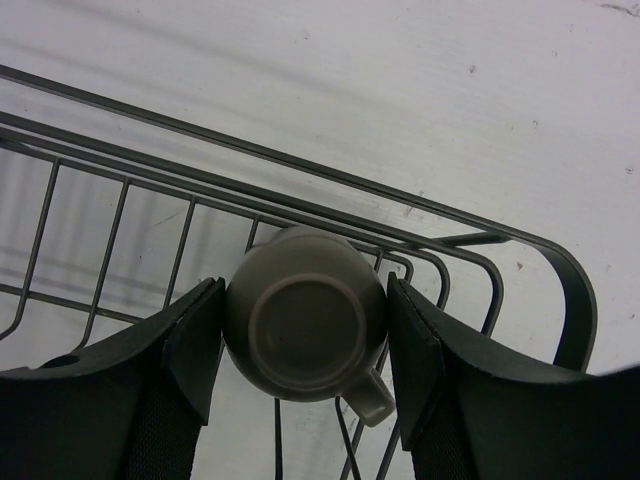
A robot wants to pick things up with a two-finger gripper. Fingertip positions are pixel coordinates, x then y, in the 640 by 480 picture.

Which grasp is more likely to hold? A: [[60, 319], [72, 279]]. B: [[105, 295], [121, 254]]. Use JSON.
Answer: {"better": "A", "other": "misses"}

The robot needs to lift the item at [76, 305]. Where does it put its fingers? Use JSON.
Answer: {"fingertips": [[56, 342], [75, 255]]}

